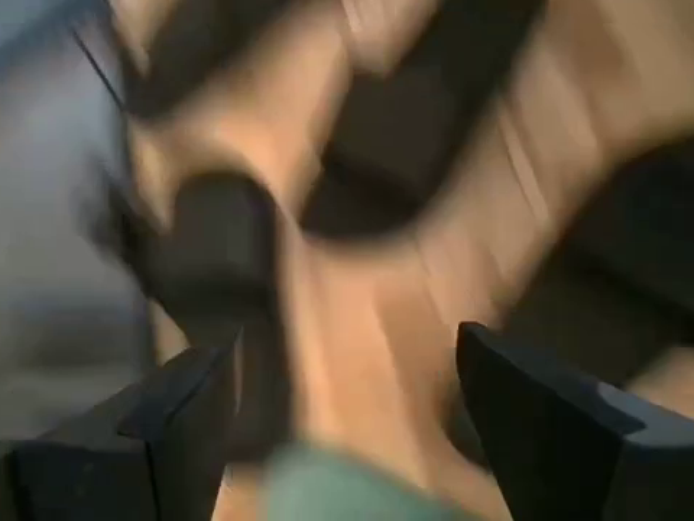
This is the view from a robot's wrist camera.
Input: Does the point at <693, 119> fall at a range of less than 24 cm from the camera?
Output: No
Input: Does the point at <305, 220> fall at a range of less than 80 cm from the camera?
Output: Yes
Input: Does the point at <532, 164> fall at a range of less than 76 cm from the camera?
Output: Yes
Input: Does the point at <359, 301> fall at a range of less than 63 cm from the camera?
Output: Yes
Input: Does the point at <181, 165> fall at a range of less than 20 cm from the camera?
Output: No
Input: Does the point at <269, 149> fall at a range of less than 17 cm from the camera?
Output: No
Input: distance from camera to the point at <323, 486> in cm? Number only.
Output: 32.0
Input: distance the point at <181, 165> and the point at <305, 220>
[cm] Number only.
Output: 12.9
